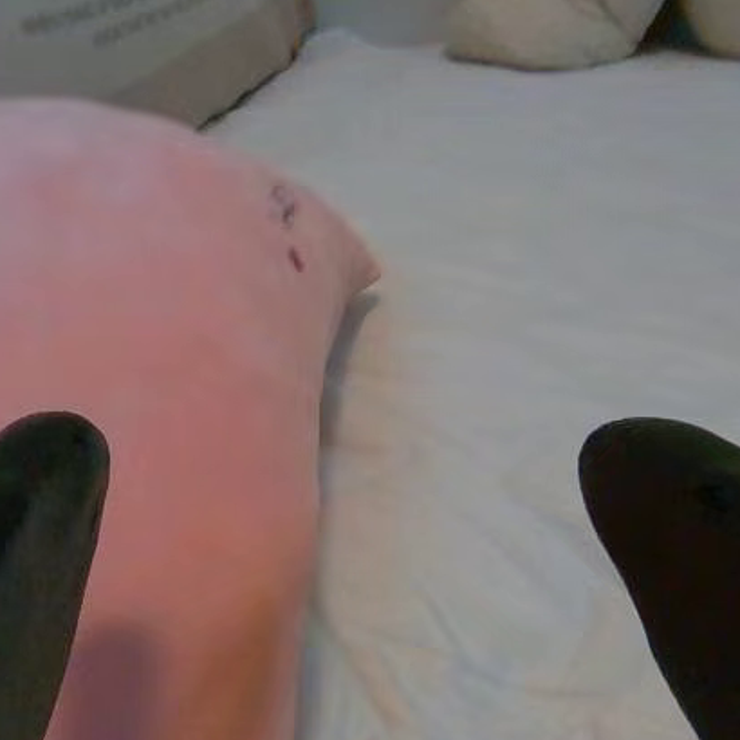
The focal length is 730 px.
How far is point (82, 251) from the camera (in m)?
0.22
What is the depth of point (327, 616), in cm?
26.0
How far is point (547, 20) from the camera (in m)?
0.86
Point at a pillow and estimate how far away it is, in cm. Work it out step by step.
Pixel: (553, 9)
Opposite edges: (453, 12), (656, 12)
Size in the image = 656 - 453 = 203 px
Real size ~ 23.9 cm
Depth = focal length * real size / size in the image = 730 * 23.9 / 203 = 85.9 cm
